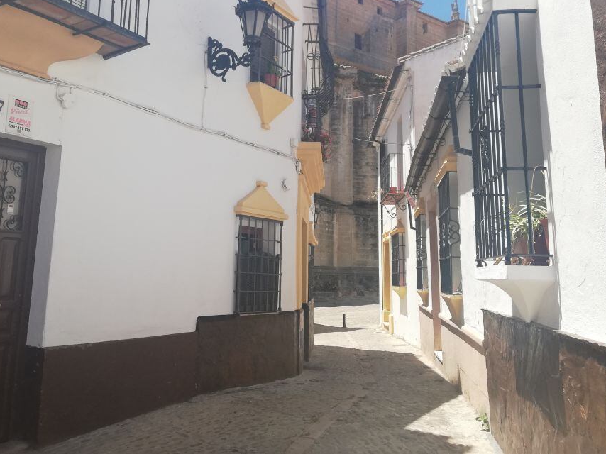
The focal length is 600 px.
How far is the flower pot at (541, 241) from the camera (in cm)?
372.9
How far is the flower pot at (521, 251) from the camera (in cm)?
375.0
